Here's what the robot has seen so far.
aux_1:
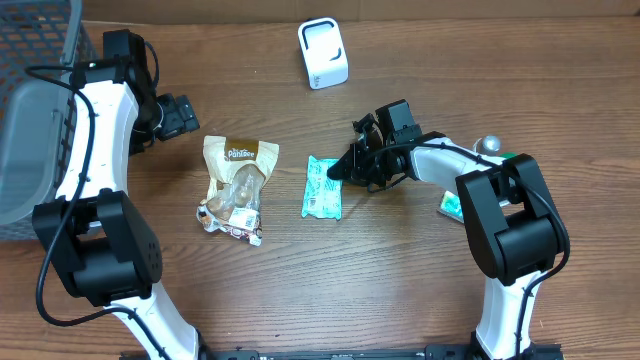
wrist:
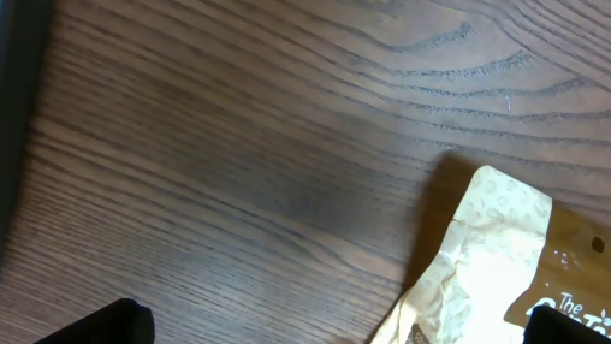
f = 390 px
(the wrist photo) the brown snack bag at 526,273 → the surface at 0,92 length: 22.8 centimeters
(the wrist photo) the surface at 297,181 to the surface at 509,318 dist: 12.0 centimeters
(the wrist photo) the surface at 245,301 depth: 21.9 centimeters
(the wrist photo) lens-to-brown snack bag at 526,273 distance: 16.4 centimeters
